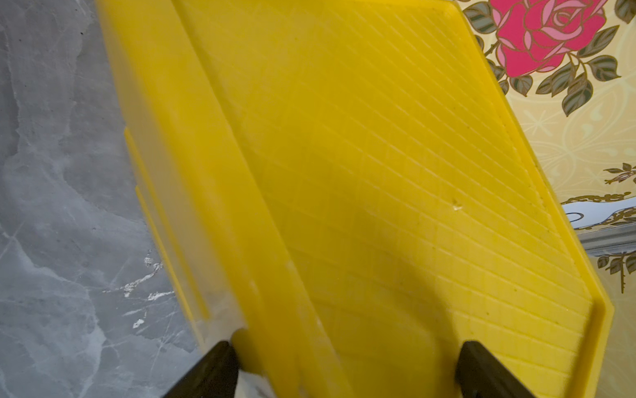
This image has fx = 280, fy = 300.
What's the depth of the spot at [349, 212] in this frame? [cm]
8.9 cm from the camera.
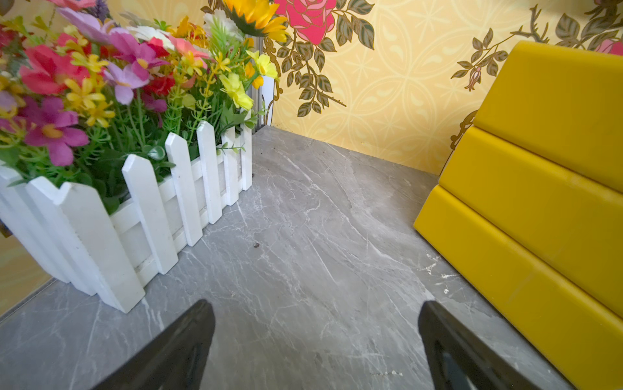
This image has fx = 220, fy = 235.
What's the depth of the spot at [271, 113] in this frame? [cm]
54.3 cm from the camera.
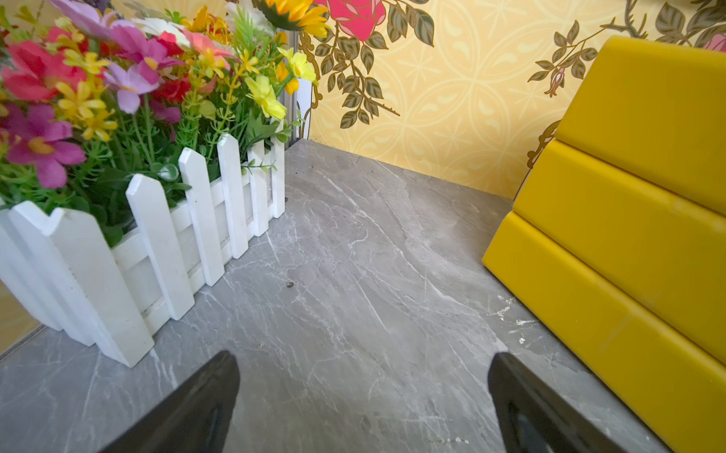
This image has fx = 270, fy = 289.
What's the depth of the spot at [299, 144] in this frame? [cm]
50.7 cm from the camera.
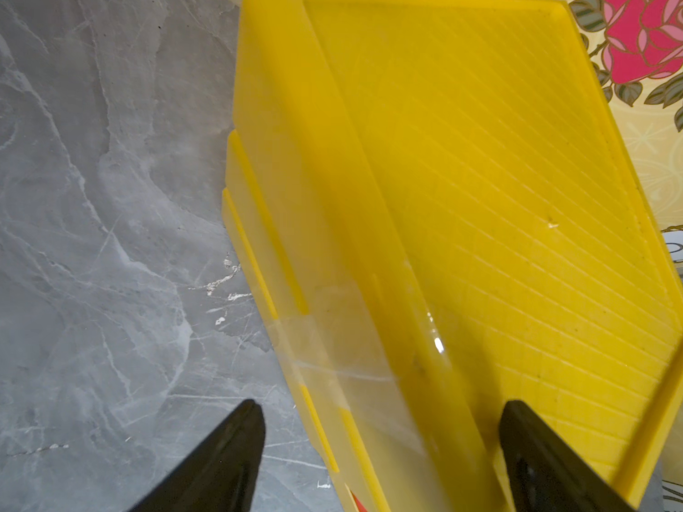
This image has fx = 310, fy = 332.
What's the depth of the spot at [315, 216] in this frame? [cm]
9.7 cm from the camera.
